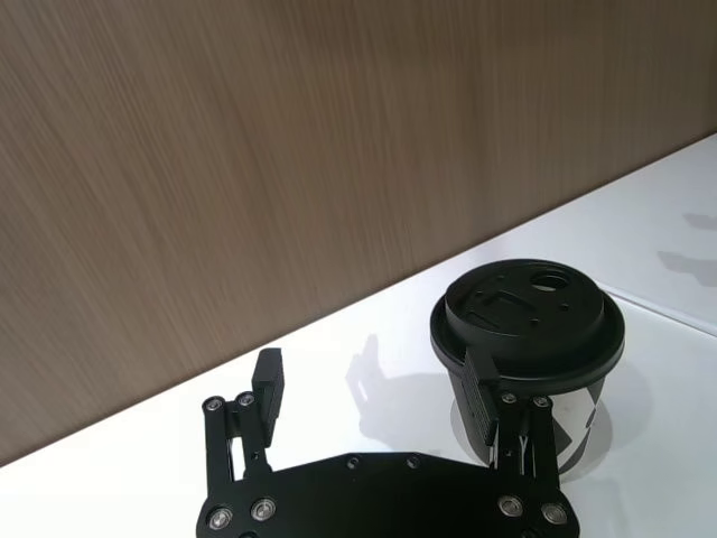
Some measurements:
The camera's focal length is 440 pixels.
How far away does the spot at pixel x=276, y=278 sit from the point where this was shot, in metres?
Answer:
I'd estimate 0.382 m.
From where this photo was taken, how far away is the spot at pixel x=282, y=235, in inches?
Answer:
Maybe 14.4 in.
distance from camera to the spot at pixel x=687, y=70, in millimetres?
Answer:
Around 478 mm.
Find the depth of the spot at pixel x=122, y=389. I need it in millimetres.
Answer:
Maybe 371 mm.
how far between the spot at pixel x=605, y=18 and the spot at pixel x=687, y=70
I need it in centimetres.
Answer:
15.3 cm or so.
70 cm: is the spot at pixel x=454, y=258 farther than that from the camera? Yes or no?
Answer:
no
